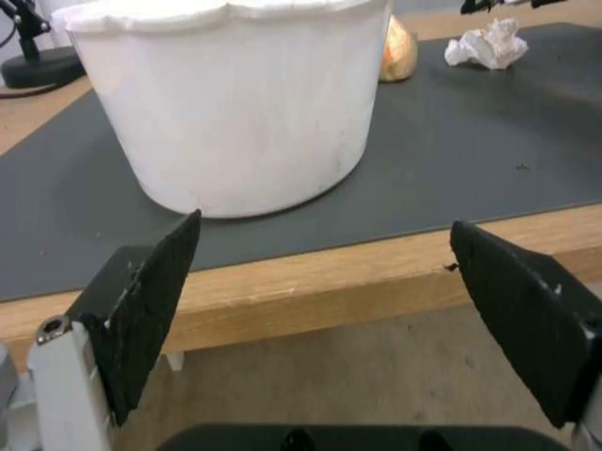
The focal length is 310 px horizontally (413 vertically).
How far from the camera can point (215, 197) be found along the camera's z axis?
17.7 cm

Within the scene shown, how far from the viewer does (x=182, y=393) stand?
0.99 metres

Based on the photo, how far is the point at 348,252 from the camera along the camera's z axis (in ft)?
0.55

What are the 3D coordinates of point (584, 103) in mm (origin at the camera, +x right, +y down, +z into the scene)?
(257, -84, 273)

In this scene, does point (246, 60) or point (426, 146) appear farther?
point (426, 146)

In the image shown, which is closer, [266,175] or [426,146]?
[266,175]

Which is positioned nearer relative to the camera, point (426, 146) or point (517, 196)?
point (517, 196)

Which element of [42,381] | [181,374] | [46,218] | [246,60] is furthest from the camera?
[181,374]

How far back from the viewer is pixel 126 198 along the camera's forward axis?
21.8 centimetres

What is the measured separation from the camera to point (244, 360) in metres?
1.05

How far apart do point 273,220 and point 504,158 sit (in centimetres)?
17.2

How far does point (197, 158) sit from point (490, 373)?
107.2 centimetres

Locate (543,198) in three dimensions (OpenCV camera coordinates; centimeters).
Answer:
(14.8, -1.3, 18.3)

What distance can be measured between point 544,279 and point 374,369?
97.5 cm

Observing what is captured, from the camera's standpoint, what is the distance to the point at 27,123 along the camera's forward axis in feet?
1.17

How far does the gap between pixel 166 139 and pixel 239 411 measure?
2.962ft

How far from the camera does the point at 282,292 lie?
6.05 inches

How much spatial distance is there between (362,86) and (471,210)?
0.282ft

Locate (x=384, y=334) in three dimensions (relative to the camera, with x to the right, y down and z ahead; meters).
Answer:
(0.294, 0.283, 1.065)

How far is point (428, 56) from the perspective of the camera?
42.7cm

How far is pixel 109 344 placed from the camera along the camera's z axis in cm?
7.1

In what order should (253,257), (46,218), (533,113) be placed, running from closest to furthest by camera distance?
(253,257) → (46,218) → (533,113)

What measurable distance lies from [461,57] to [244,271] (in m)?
0.36
